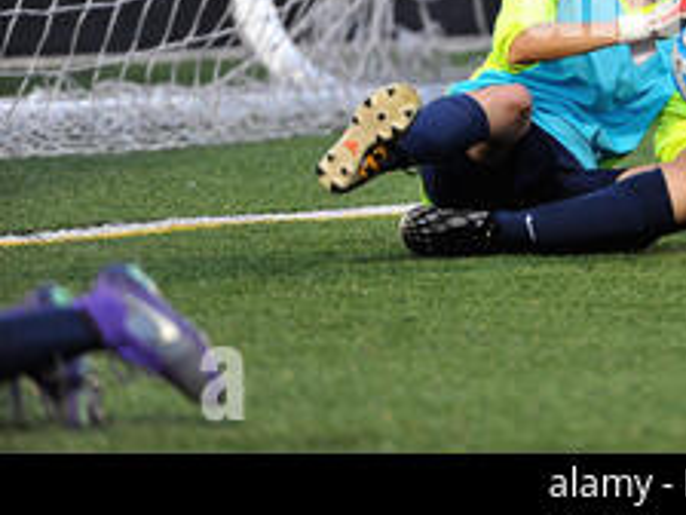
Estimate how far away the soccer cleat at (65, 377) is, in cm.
725.8
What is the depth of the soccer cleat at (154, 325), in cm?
716.8
